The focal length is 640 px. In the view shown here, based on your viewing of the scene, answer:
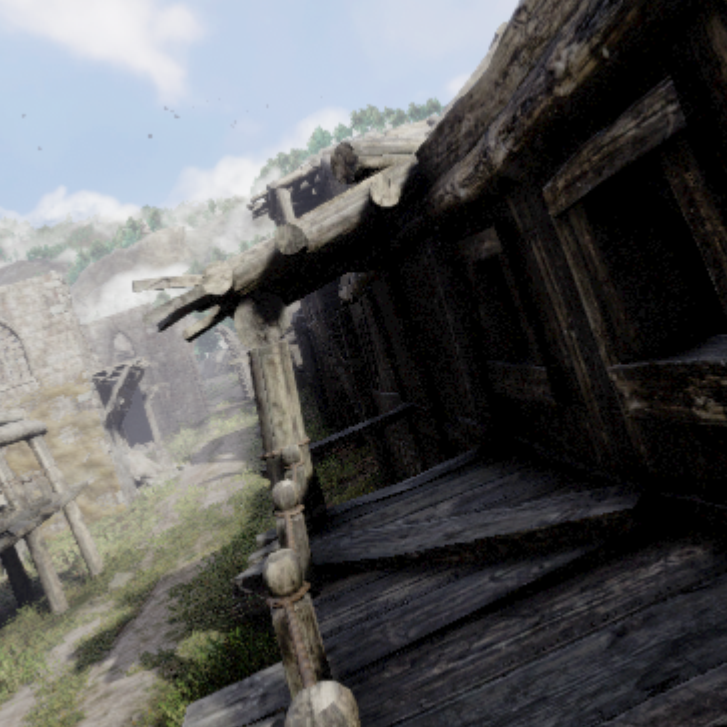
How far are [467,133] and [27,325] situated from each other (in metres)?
28.6

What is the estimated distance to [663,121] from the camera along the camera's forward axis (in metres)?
2.53

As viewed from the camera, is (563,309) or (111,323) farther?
(111,323)

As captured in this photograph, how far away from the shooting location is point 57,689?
11.0 metres

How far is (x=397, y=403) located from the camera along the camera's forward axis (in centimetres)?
1236

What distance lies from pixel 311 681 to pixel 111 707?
8.41m

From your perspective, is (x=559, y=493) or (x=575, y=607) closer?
(x=575, y=607)

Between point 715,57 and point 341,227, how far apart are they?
437 cm

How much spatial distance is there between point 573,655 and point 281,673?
1.65 meters

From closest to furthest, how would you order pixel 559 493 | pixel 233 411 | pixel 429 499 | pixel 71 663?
1. pixel 559 493
2. pixel 429 499
3. pixel 71 663
4. pixel 233 411

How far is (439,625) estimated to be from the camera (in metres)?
3.57

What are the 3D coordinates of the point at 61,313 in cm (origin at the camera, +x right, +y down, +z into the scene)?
(-1390, -241, 2880)

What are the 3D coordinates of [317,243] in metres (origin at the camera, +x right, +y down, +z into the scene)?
(-0.48, -1.24, 6.36)

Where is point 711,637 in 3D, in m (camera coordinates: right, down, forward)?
(1.34, 1.03, 2.73)

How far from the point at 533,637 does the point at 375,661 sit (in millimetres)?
829

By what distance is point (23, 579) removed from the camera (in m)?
20.0

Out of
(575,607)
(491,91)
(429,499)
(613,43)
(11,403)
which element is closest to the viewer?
(613,43)

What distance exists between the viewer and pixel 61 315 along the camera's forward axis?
94.5 ft

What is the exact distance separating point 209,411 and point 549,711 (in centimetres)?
5281

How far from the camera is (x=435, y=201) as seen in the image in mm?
6016

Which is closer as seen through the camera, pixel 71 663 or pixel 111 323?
pixel 71 663

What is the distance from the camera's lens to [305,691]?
1.80 m

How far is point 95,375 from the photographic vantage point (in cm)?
3053
